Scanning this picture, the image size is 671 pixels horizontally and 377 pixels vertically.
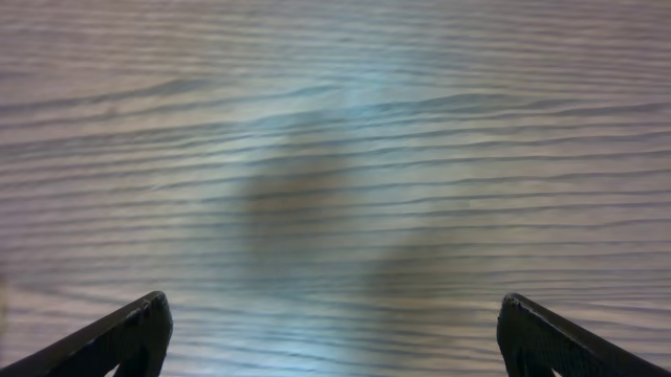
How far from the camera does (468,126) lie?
19.0 centimetres

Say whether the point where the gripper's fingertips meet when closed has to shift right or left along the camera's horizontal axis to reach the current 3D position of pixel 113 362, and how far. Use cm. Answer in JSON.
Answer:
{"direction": "left", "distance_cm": 4.7}

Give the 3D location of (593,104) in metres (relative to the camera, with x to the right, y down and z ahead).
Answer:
(0.148, -0.047, 0.191)

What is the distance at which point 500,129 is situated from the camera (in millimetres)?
191

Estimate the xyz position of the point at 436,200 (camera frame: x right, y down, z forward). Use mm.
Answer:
(59, 8, 194)

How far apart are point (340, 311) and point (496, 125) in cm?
13.9

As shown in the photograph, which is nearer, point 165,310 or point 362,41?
point 165,310

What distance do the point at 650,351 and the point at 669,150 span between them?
0.398 ft

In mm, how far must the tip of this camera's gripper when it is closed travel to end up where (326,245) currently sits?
100

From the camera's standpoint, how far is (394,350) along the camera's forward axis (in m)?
0.201

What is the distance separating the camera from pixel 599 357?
0.200 feet

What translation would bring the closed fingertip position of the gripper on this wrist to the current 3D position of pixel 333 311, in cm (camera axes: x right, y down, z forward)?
(0.1, 3.8, 10.3)

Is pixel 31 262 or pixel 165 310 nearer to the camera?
pixel 165 310

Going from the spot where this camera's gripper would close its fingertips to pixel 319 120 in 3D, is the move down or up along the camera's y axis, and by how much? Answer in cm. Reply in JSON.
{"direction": "up", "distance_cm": 7.1}

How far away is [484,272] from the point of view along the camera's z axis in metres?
0.198

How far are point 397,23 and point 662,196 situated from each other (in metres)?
0.183

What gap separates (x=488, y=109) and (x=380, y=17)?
0.079 meters

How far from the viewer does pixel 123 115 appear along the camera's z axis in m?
0.185

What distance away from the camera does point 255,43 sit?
0.602ft

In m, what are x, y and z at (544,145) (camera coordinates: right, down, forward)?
(0.121, -0.024, 0.192)

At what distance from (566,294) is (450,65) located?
152mm

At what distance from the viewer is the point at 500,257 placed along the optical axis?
197mm

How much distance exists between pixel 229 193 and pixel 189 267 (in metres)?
0.049

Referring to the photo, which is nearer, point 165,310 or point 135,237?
point 165,310

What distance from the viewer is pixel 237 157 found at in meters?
0.189
